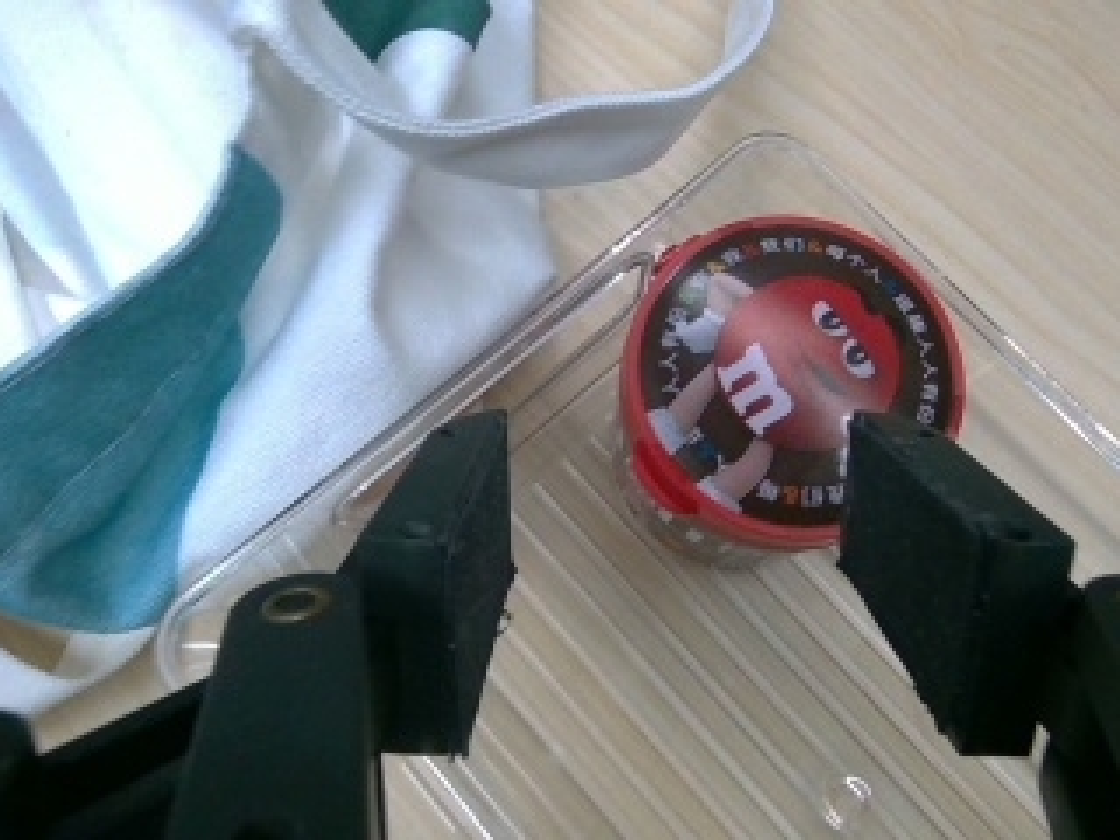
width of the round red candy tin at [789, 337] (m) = 0.064
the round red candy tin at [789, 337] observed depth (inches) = 5.6
